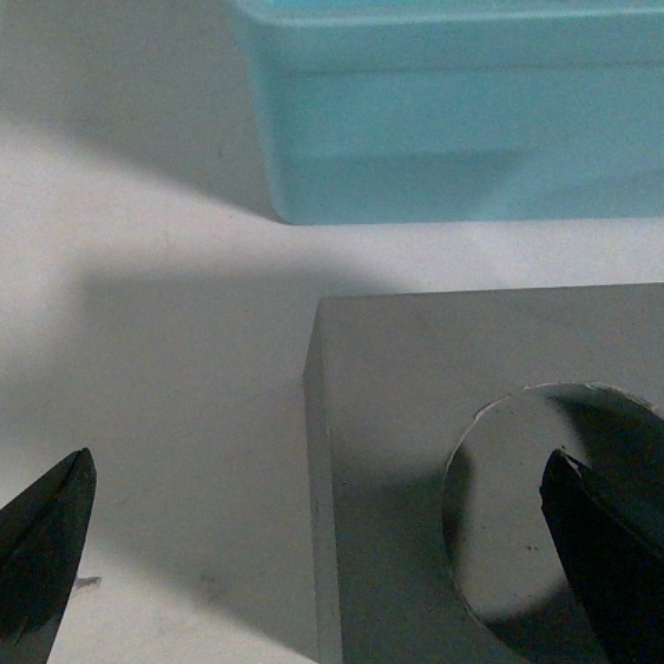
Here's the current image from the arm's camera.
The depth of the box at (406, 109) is 12.6 centimetres.
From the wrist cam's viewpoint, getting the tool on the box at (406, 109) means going up.
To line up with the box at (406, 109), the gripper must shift right.
